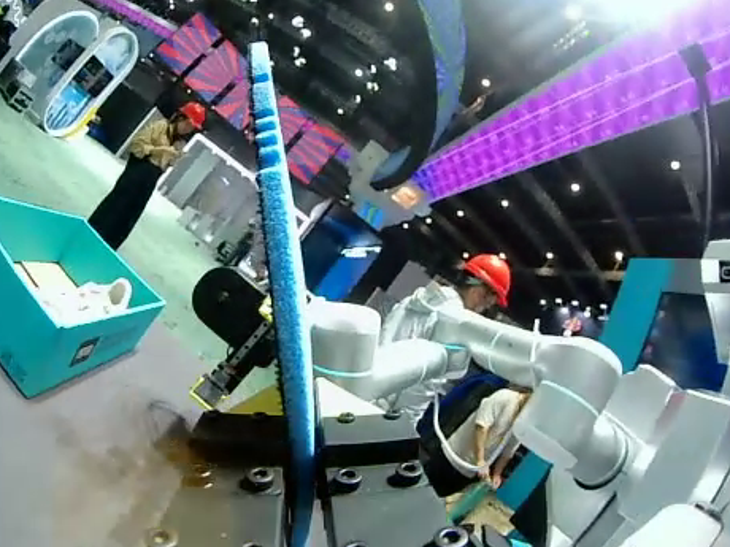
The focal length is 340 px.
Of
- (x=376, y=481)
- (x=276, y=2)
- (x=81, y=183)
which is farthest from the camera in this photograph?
(x=276, y=2)

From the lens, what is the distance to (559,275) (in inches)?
249.06

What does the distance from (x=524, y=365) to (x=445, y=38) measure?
411.0 cm

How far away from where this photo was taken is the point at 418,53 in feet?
13.135

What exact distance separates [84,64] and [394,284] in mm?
7005

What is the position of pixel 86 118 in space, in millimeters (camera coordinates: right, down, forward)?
(-4631, -2644, 3758)

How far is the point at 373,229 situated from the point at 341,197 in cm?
91.8

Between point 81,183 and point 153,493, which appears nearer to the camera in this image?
point 153,493

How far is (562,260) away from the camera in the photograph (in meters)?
5.871

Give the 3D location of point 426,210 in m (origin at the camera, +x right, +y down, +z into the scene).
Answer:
(1.277, -1.293, 6.790)

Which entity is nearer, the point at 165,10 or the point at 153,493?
the point at 153,493

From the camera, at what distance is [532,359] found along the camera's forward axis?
1.629ft

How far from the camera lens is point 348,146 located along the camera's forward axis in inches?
262.33

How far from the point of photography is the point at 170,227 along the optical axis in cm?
544.0

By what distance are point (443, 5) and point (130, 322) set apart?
4052 mm

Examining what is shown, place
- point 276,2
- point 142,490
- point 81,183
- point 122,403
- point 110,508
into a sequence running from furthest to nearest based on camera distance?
1. point 276,2
2. point 81,183
3. point 122,403
4. point 142,490
5. point 110,508

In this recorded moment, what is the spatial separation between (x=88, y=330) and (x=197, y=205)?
674.8 centimetres

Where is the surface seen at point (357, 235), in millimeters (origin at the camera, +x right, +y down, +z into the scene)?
(-143, -776, 6844)

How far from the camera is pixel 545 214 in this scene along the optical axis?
525.1 centimetres

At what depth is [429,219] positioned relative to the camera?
709.1 centimetres

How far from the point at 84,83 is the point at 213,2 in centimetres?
309.8

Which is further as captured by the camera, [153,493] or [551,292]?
[551,292]

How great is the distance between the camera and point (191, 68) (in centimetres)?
535.8
